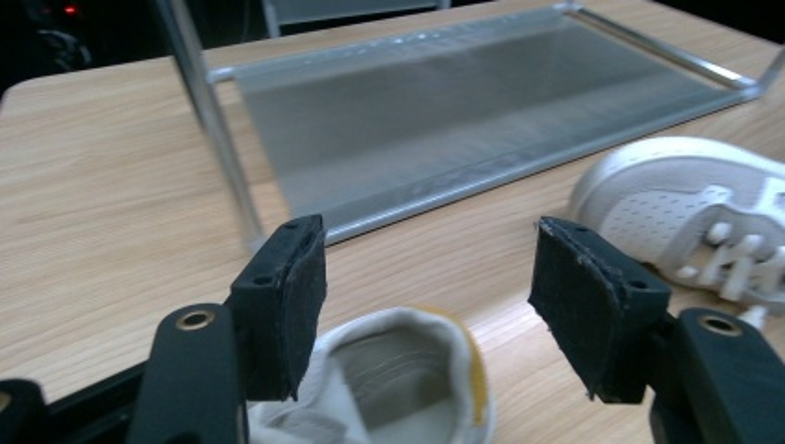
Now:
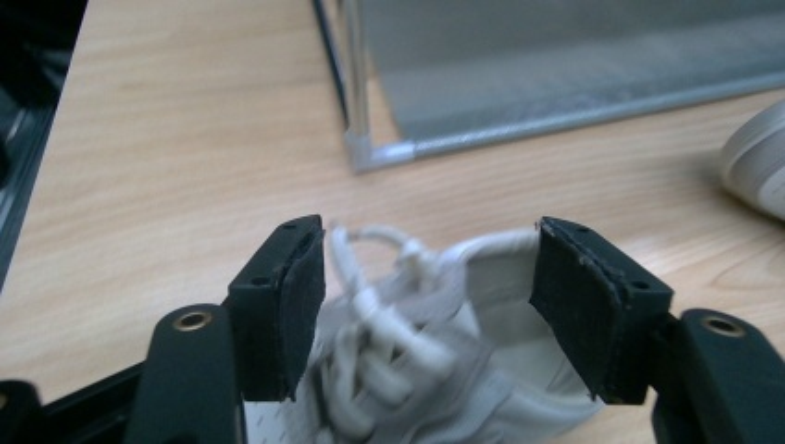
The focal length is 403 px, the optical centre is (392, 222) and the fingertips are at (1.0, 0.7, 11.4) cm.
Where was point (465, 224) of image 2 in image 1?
[362, 305]
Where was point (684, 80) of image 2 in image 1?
[540, 149]
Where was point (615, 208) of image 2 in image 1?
[494, 268]
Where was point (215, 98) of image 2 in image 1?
[118, 219]
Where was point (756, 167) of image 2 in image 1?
[593, 214]
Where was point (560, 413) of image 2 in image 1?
out of view
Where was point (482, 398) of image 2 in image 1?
out of view
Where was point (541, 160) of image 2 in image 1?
[427, 234]
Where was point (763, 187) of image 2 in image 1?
[602, 228]
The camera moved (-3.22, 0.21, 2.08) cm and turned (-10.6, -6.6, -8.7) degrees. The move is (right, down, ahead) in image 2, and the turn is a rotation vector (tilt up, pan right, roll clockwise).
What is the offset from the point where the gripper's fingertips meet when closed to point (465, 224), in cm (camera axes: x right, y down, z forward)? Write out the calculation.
Same point in image 1: (362, 305)
Lens distortion: small
Corrected for the turn = (362, 305) rotated by (10.6, 6.6, 8.7) degrees = (402, 228)
Disparity in x = 402 - 465 = -63 px
Pixels from centre = 402 - 392 = 10 px
Depth = (focal length × move right - pixels from centre × move ahead) / disparity = (403 × (-3.22) - 10 × 2.08) / (-63) = (-1297.66 - 20.8) / (-63) = -1318.46 / (-63) = 20.9 cm
Right of the camera = (x - centre x) × depth / focal length = (465 - 392) × 20.9 / 403 = 3.8 cm
Down from the camera = (y - centre y) × depth / focal length = (224 - 222) × 20.9 / 403 = 0.1 cm
From the fingertips = (right, down, depth) - fingertips = (3.8, 0.1, 20.9) - (1.0, 0.7, 11.4) = (2.8, -0.6, 9.5) cm
Between the fingers? no
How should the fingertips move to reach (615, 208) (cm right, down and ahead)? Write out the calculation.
Same point in image 1: (494, 268)
Lens distortion: small
Corrected for the turn = (494, 268) rotated by (10.6, 6.6, 8.7) degrees = (541, 213)
Disparity in x = 541 - 615 = -74 px
Pixels from centre = 541 - 392 = 149 px
Depth = (focal length × move right - pixels from centre × move ahead) / disparity = (403 × (-3.22) - 149 × 2.08) / (-74) = (-1297.66 - 309.92) / (-74) = -1607.58 / (-74) = 21.7 cm
Right of the camera = (x - centre x) × depth / focal length = (615 - 392) × 21.7 / 403 = 12.0 cm
Down from the camera = (y - centre y) × depth / focal length = (208 - 222) × 21.7 / 403 = -0.8 cm
From the fingertips = (right, down, depth) - fingertips = (12.0, -0.8, 21.7) - (1.0, 0.7, 11.4) = (11.0, -1.5, 10.3) cm
Between the fingers? no
